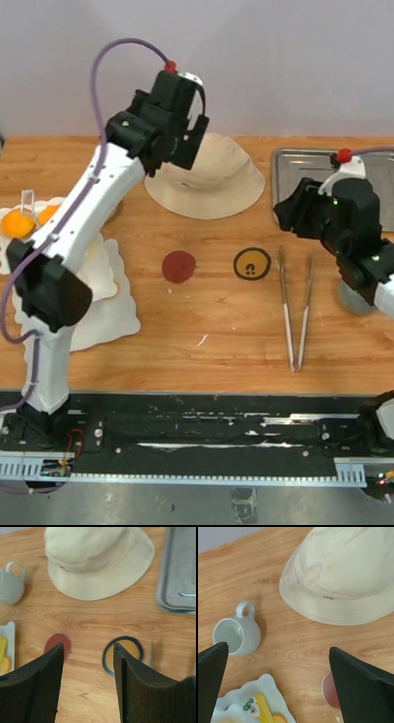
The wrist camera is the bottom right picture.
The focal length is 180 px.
The white mug seen at (237, 634) lies roughly 26cm from the fingertips.
